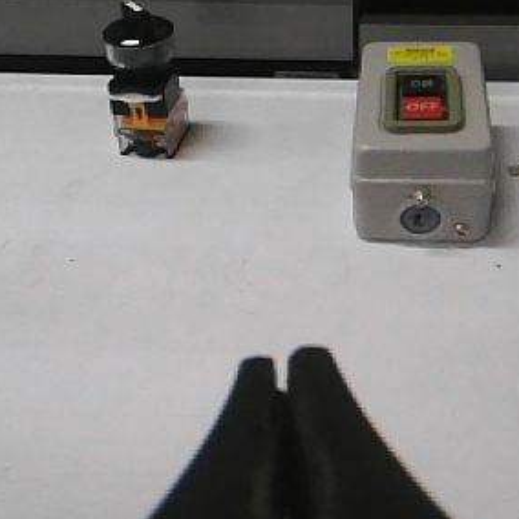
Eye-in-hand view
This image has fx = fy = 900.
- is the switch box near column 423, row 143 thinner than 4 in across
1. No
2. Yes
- 2
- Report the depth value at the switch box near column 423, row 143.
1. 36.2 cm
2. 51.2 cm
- 1
